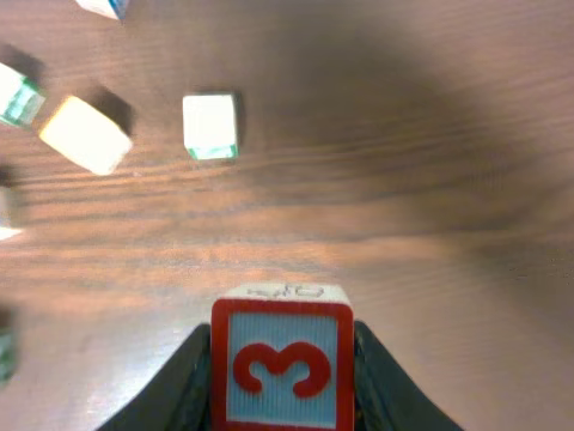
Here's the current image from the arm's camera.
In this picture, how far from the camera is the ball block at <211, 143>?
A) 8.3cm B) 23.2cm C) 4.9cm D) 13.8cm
B

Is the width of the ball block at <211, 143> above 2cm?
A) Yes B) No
A

